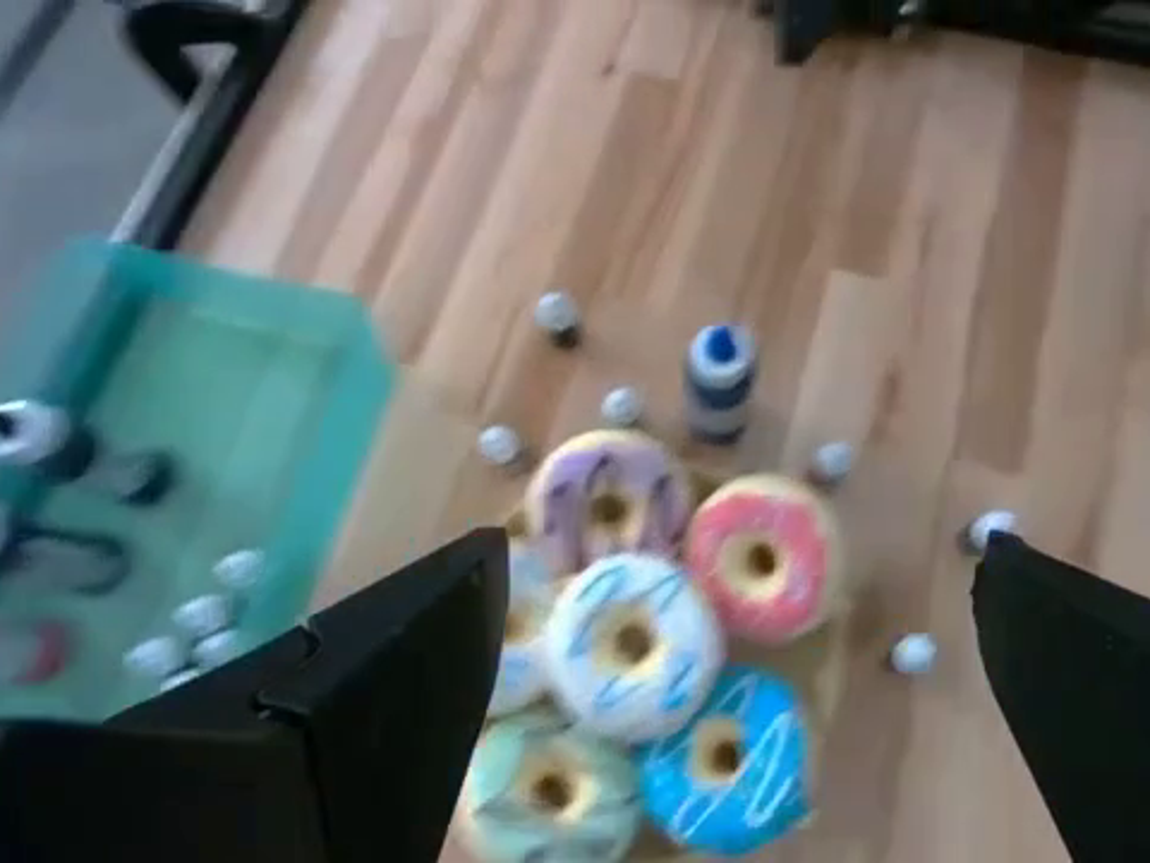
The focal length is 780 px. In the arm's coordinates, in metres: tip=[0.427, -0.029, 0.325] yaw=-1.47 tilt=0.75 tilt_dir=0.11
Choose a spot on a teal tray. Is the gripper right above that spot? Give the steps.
Teal tray: at (226, 444)
Going straight down, the gripper lands at: (717, 708)
Gap right in the image ≈ -0.282 m
Gap up in the image ≈ 0.147 m
Image right, in the arm's axes = (cos(yaw), sin(yaw)) = (cos(-1.47), sin(-1.47)) = (0.101, -0.995)
Image up, in the arm's axes = (-sin(yaw), cos(yaw)) = (0.995, 0.101)
Move = gap right × image right + gap up × image up = -0.282 × (0.101, -0.995) + 0.147 × (0.995, 0.101) = (0.118, 0.295) m
New position = tip + move = (0.427, -0.029) + (0.118, 0.295) = (0.545, 0.266) m
Length of the move = √(0.118² + 0.295²) = 0.318 m
Lined up (within 0.02 m)? 0.318 ≥ 0.02, so no
